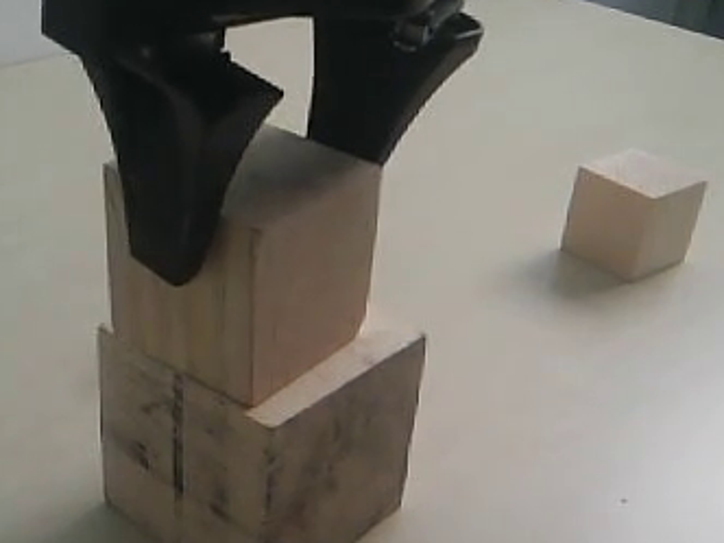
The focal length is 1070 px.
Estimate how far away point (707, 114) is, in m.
0.79
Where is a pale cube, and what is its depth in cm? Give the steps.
Position in the image: (635, 214)
Endpoints: (569, 197), (692, 234)
Size in pixels = √((692 - 569)² + (234 - 197)²) = 128 px
Physical size ≈ 6.9 cm
Distance from the camera = focal length × physical size / size in pixels = 1070 × 6.9 / 128 = 57.7 cm
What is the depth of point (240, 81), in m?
0.27
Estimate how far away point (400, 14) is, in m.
0.27
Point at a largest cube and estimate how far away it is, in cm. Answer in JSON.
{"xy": [269, 443], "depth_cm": 32.1}
